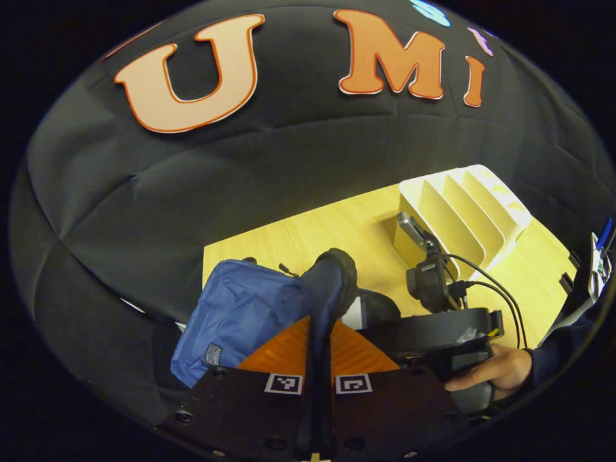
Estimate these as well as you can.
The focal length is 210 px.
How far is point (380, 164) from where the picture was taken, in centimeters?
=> 60 cm
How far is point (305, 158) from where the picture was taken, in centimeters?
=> 50 cm
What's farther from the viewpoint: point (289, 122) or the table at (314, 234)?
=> the table at (314, 234)
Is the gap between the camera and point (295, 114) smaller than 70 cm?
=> yes
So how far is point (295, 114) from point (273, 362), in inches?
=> 19 in
